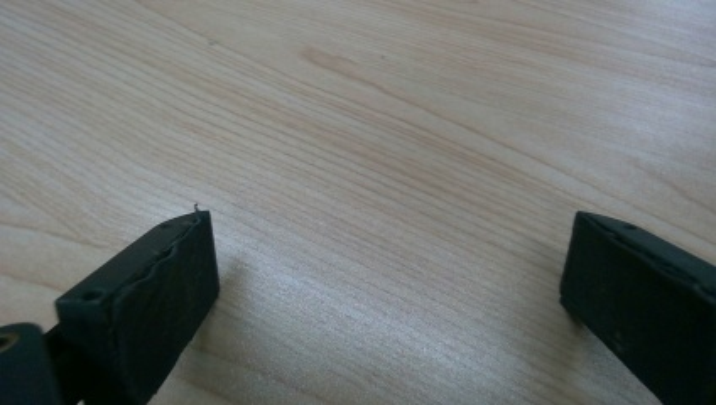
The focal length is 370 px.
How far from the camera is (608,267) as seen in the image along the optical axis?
7.3 centimetres

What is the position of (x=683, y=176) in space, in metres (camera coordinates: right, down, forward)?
(0.103, -0.009, 0.114)

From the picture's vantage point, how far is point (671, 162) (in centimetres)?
11.7

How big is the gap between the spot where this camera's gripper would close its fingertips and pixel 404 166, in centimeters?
2.1

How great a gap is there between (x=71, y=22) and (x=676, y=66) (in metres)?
0.234

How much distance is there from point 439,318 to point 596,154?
7.6 cm

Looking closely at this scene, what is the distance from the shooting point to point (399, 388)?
0.287ft

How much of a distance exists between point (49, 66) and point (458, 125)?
5.91 inches

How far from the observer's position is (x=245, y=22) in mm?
145

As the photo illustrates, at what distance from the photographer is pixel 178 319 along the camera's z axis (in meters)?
0.071

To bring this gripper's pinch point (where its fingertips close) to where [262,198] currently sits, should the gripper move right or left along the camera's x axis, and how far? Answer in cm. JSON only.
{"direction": "left", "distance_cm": 3.7}

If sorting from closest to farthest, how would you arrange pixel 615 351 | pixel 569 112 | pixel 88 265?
pixel 615 351 < pixel 88 265 < pixel 569 112

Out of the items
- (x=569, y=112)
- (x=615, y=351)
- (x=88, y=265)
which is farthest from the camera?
(x=569, y=112)

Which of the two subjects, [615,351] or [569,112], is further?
[569,112]

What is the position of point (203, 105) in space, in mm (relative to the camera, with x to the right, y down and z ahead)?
(-53, -34, 126)

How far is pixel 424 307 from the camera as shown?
0.096 meters

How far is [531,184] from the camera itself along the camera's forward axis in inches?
4.44

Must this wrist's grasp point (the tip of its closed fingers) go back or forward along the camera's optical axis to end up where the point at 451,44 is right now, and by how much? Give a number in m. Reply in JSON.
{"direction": "forward", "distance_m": 0.028}

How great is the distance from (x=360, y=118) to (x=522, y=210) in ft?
0.193

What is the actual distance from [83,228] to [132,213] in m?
0.014

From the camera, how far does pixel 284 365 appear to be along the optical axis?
9.0cm

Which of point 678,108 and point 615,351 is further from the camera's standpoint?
point 678,108

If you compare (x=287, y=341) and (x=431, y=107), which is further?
(x=431, y=107)

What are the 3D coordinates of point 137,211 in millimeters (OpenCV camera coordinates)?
(-65, 2, 108)

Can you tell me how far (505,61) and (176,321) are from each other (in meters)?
0.135

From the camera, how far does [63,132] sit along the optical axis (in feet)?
0.397

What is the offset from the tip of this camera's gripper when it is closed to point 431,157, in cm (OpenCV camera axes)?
(1.5, -2.3, 0.5)
